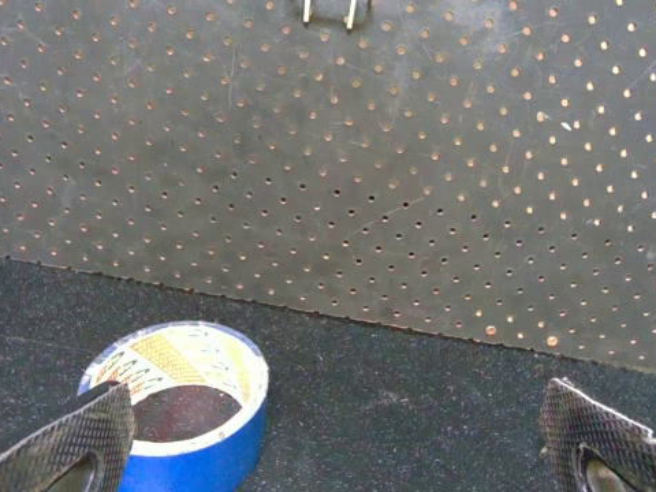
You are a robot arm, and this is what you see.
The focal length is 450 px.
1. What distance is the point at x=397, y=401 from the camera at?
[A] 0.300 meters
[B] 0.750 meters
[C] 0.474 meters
A
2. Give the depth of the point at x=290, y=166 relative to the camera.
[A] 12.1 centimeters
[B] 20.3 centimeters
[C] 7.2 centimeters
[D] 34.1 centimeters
D
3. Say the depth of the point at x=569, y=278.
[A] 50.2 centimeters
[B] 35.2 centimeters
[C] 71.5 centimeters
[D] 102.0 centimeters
B
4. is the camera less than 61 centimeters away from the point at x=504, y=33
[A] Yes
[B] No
A
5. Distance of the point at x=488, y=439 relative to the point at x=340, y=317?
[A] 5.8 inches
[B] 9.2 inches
A
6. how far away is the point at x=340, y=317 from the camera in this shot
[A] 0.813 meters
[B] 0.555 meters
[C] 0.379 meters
C
